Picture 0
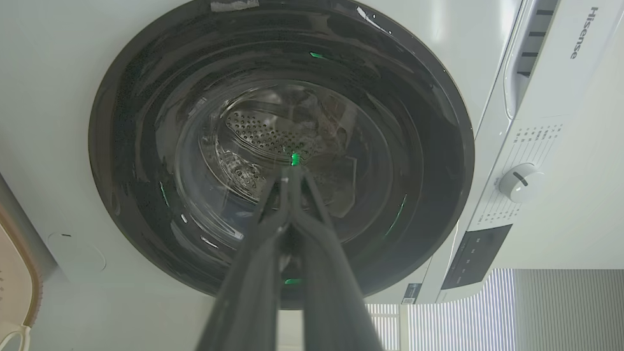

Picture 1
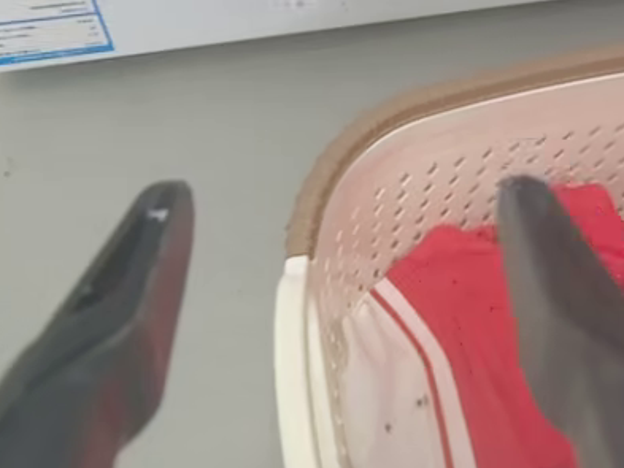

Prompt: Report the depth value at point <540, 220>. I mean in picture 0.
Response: 0.612m

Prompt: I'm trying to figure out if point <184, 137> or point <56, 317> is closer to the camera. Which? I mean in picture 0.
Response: point <184, 137>

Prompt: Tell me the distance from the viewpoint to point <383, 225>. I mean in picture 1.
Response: 0.346m

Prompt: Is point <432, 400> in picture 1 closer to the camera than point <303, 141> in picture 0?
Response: yes

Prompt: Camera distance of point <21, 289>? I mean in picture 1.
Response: 0.419m

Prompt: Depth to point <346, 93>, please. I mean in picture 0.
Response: 0.355m

